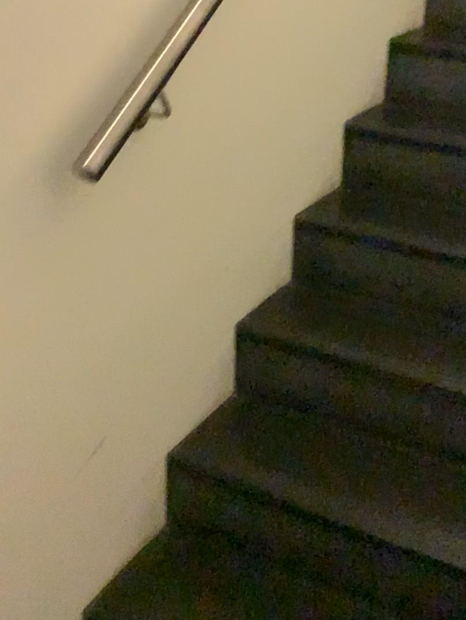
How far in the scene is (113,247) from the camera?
1498mm

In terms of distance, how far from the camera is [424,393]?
1858 mm

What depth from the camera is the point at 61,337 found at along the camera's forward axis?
145cm

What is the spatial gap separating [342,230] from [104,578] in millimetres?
904

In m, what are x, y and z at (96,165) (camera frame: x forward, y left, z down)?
(1.34, 0.20, -0.21)

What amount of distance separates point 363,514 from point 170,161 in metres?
0.73

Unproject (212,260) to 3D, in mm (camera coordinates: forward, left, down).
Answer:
(1810, 40, -98)

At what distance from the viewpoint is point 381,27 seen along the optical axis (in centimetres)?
228

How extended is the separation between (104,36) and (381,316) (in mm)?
947

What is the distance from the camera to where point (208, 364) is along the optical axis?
1911 millimetres

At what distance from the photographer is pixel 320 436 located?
188 centimetres

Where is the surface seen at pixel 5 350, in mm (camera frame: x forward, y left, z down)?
(1339, 323, 57)

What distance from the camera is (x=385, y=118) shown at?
2311mm

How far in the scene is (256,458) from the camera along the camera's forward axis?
1.81m

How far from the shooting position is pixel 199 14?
59.6 inches
